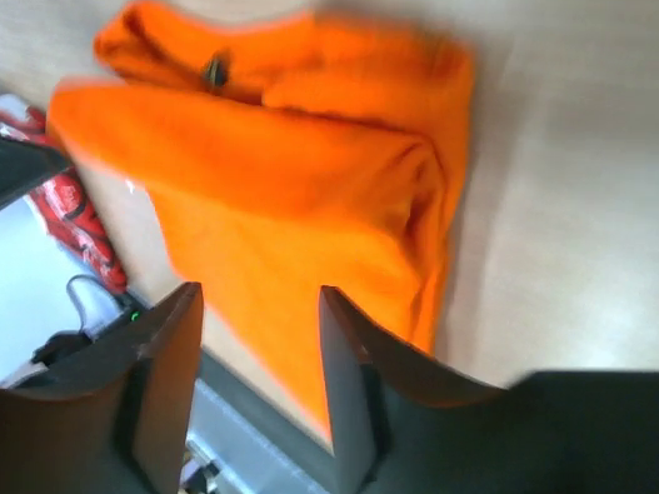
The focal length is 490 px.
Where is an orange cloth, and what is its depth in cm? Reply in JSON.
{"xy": [310, 174], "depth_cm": 17.8}
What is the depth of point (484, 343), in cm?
21.3
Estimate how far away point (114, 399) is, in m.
0.061
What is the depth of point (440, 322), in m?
0.227
